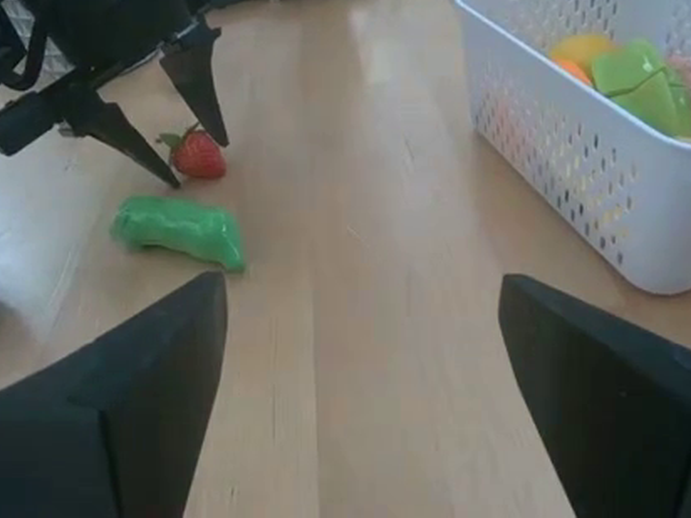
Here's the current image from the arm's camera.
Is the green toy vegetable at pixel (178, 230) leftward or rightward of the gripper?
Going by the photo, left.
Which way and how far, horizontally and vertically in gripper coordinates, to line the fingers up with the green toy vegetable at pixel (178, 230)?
Shift 9 centimetres to the left and 6 centimetres down.
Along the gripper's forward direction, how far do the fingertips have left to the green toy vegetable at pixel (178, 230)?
Approximately 18 centimetres.
